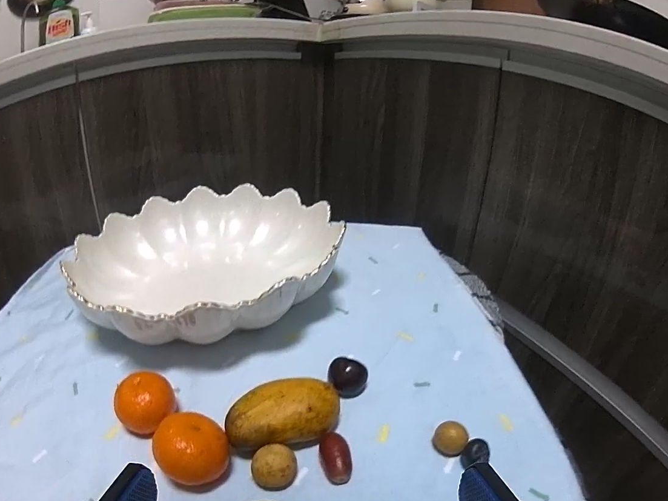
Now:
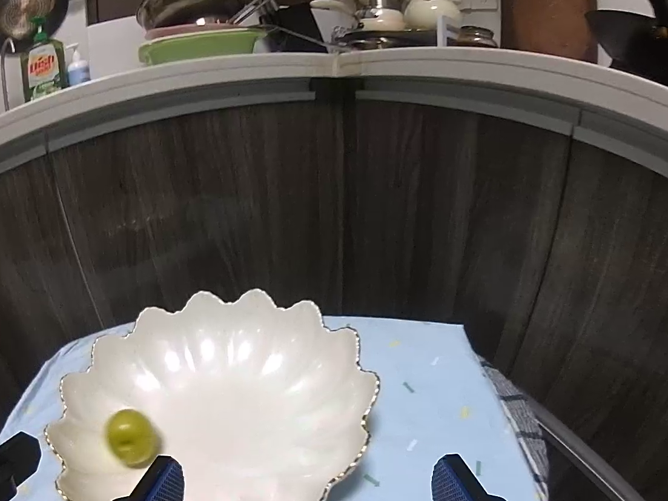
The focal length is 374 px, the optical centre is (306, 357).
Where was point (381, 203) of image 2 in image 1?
[353, 142]
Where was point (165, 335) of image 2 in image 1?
[166, 216]
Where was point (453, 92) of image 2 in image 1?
[412, 47]
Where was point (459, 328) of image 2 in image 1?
[419, 229]
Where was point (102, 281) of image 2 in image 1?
[107, 196]
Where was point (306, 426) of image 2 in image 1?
[284, 276]
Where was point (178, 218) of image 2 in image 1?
[179, 146]
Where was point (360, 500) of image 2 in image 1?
[331, 321]
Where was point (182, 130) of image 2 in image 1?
[189, 74]
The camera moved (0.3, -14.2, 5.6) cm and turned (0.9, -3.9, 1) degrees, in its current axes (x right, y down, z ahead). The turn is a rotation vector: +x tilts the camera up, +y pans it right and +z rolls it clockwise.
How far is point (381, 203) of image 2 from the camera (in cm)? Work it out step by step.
Same point in image 1: (353, 142)
Lens distortion: too large to triangulate
Depth by eye ≈ 52.7 cm
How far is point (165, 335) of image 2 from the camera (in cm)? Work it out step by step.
Same point in image 1: (166, 216)
Lens distortion: too large to triangulate
Depth by eye ≈ 38.5 cm
